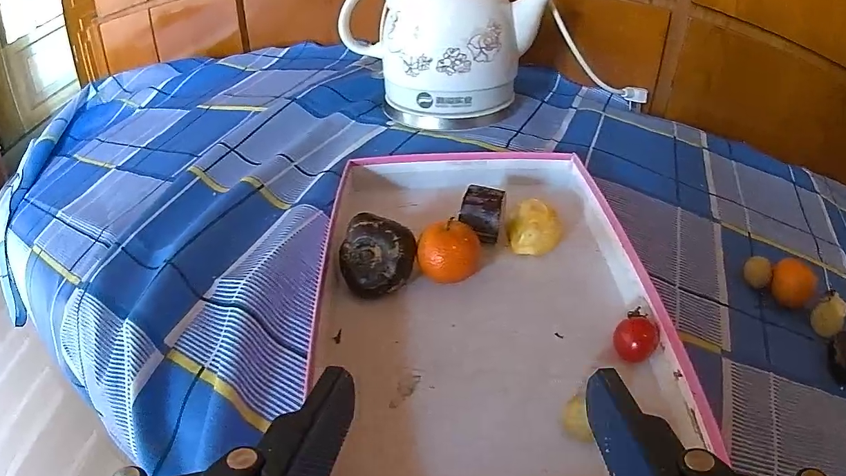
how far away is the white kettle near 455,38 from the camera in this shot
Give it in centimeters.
37.0 cm.
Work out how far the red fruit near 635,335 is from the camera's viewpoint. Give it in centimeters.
21.9 cm.
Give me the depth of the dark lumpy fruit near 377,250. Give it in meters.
0.247 m.
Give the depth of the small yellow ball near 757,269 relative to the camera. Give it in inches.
10.9 in.
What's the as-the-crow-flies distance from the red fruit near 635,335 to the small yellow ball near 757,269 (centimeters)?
15.1 cm.
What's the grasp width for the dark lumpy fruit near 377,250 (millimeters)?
47 mm.
